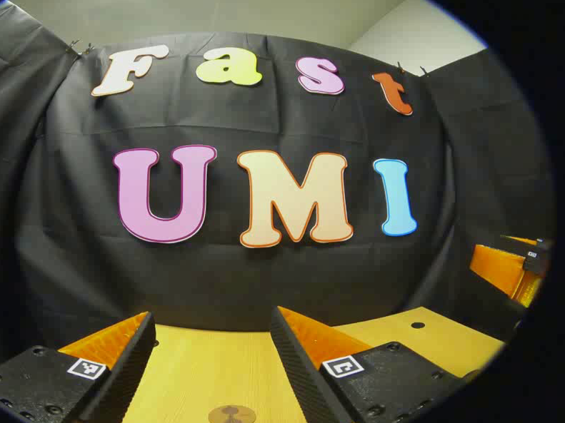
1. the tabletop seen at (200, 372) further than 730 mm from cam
nope
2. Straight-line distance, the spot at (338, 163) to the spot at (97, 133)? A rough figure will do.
813 mm
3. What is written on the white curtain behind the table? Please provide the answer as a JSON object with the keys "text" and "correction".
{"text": "Fast UMI", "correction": "The curtain is black, not white."}
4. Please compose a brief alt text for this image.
Colourful letters spelling "Fast UMI" hang on a black curtain beyond a robotic gripper and a yellow surface.
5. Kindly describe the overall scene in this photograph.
The photograph is a wide-angle view with black and orange gripper fingers extending over a yellow surface in the foreground. Behind it hangs a dark, creased curtain bearing large, colourful letters in two rows. Parts of a pale wall or ceiling are visible above the curtain, and the corners of the image are darkened.
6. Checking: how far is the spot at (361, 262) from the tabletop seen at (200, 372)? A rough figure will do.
Just about 587 mm.
